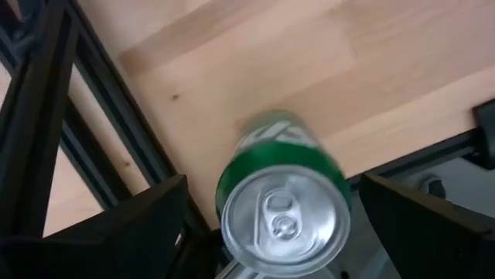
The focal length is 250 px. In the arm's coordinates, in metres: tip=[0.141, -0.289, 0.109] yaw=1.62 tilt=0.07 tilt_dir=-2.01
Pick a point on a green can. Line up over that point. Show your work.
Green can: at (282, 221)
Where the gripper would land: (272, 180)
Gap right in the image ≈ 0.005 m
Gap up in the image ≈ -0.018 m
Image right, in the arm's axes = (cos(yaw), sin(yaw)) = (cos(1.62), sin(1.62)) = (-0.049, 0.999)
Image up, in the arm's axes = (-sin(yaw), cos(yaw)) = (-0.999, -0.049)
Move = gap right × image right + gap up × image up = 0.005 × (-0.049, 0.999) + (-0.018) × (-0.999, -0.049) = (0.018, 0.006) m
Goal = tip + move = (0.141, -0.289) + (0.018, 0.006) = (0.159, -0.283) m
Distance to move = √(0.018² + 0.006²) = 0.019 m
Lined up before moving (within 0.02 m)? 0.019 < 0.02, so yes
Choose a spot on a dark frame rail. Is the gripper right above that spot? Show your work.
Dark frame rail: at (130, 122)
Where the gripper would land: (272, 180)
Gap right in the image ≈ -0.121 m
Gap up in the image ≈ 0.002 m
Image right, in the arm's axes = (cos(yaw), sin(yaw)) = (cos(1.62), sin(1.62)) = (-0.049, 0.999)
Image up, in the arm's axes = (-sin(yaw), cos(yaw)) = (-0.999, -0.049)
Move = gap right × image right + gap up × image up = -0.121 × (-0.049, 0.999) + 0.002 × (-0.999, -0.049) = (0.004, -0.121) m
Goal = tip + move = (0.141, -0.289) + (0.004, -0.121) = (0.145, -0.410) m
Distance to move = √(0.004² + (-0.121)²) = 0.121 m
Lined up (within 0.02 m)? 0.121 ≥ 0.02, so no
